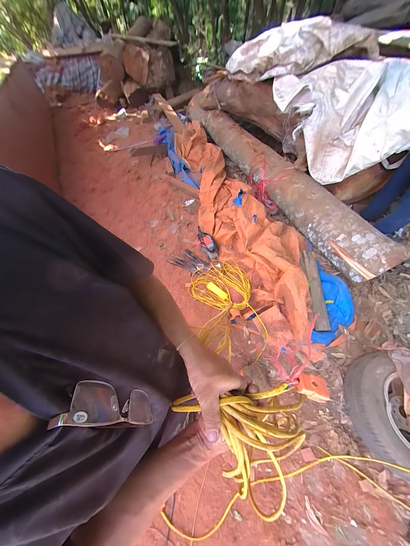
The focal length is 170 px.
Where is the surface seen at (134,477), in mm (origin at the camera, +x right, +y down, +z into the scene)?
(-110, 320, 269)

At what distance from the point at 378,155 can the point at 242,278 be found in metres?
1.351

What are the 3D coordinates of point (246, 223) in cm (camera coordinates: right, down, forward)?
(36.6, -43.6, 152.6)

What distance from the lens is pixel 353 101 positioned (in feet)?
4.278

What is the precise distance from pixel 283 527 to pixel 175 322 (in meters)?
1.345

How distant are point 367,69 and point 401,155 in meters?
0.678

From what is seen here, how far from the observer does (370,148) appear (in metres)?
1.304

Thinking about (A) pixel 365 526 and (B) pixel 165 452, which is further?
(A) pixel 365 526

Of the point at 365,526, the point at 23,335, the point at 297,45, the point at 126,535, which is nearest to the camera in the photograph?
the point at 23,335

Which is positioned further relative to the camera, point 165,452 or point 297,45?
point 297,45

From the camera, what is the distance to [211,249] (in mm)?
1570

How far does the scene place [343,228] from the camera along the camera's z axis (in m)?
1.339

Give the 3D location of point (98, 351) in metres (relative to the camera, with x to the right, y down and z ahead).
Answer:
(-0.103, 0.075, 0.166)

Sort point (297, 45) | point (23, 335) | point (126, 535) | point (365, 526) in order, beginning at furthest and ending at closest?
point (297, 45) > point (365, 526) > point (126, 535) > point (23, 335)

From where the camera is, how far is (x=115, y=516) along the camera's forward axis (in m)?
0.238

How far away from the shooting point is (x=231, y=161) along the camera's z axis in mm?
2334

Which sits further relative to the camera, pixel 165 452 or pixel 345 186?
pixel 345 186

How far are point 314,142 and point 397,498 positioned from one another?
2235 mm

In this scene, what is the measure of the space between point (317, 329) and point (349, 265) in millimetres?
570

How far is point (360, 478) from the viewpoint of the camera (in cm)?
90.2

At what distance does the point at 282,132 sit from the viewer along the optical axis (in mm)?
1686

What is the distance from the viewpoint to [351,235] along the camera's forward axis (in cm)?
131.0

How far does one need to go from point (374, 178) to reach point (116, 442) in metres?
2.398
